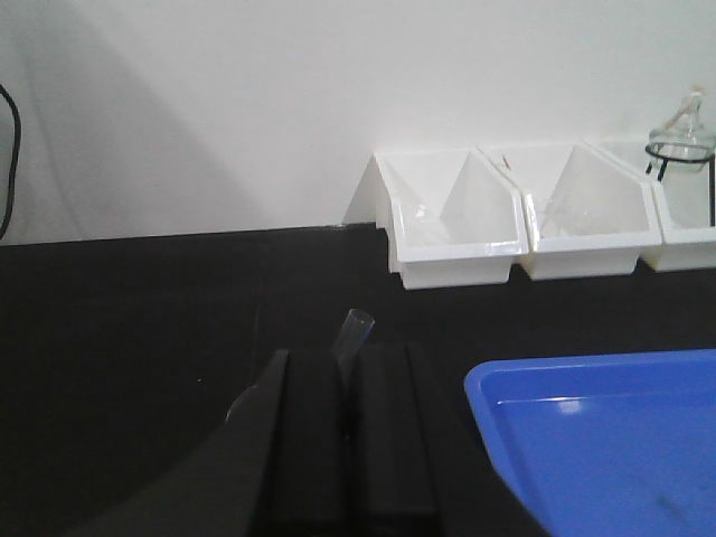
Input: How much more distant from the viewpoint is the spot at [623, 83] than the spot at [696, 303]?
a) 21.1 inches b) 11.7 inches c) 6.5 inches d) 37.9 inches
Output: c) 6.5 inches
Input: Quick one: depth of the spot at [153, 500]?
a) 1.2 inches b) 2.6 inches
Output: b) 2.6 inches
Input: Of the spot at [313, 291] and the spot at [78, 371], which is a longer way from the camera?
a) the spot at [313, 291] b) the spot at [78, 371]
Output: a) the spot at [313, 291]
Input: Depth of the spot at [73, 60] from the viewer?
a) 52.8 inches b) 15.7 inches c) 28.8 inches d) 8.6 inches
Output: c) 28.8 inches
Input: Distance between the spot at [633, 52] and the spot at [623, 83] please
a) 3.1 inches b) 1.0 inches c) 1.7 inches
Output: c) 1.7 inches
